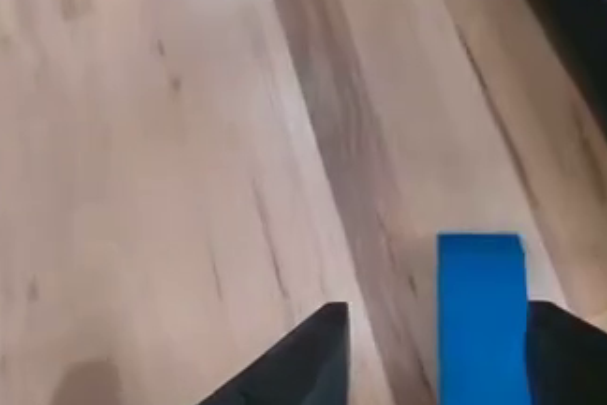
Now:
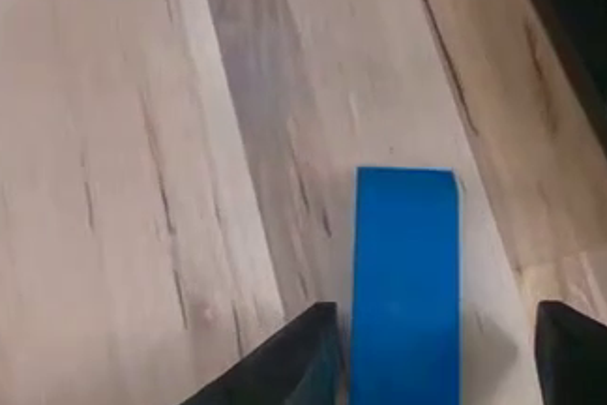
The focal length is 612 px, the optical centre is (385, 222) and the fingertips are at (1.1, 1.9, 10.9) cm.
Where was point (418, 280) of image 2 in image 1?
[498, 330]
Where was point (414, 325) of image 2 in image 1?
[491, 367]
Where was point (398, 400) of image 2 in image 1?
out of view
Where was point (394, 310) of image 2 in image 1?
[473, 354]
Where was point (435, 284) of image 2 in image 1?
[506, 330]
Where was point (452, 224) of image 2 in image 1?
[520, 279]
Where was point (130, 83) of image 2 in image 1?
[243, 174]
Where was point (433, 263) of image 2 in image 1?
[510, 316]
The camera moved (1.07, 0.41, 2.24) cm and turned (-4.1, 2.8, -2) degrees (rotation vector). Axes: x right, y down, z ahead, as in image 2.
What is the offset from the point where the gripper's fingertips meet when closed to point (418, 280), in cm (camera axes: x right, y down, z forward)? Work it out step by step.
Same point in image 1: (498, 330)
Lens distortion: small
With the camera's turn undone = (498, 330) rotated by (4.1, -2.8, 2) degrees = (463, 288)
Shift in x = 463 - 418 = 45 px
Pixels from centre = 463 - 385 = 78 px
Depth = (focal length * move right - pixels from centre * move ahead) / shift = (612 * 1.07 - 78 * 2.24) / 45 = (654.84 - 174.72) / 45 = 480.12 / 45 = 10.7 cm
Right of the camera = (x - centre x) * depth / focal length = (418 - 385) * 10.7 / 612 = 0.6 cm
Down from the camera = (y - centre y) * depth / focal length = (280 - 222) * 10.7 / 612 = 1.0 cm
Offset = (right, down, depth) - fingertips = (0.6, 1.0, 10.7) - (1.1, 1.9, 10.9) = (-0.5, -0.9, -0.2) cm
Would the fingertips close on that exact spot? yes
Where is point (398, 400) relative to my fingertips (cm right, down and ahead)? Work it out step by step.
Same point in image 1: out of view, so can't triangulate
Depth by eye ≈ 10.1 cm
Right of the camera = (x - centre x) * depth / focal length = (398 - 385) * 10.1 / 612 = 0.2 cm
Down from the camera = (y - centre y) * depth / focal length = (400 - 222) * 10.1 / 612 = 2.9 cm
Offset = (right, down, depth) - fingertips = (0.2, 2.9, 10.1) - (1.1, 1.9, 10.9) = (-0.9, 1.0, -0.8) cm
Would the fingertips close on that exact spot? yes
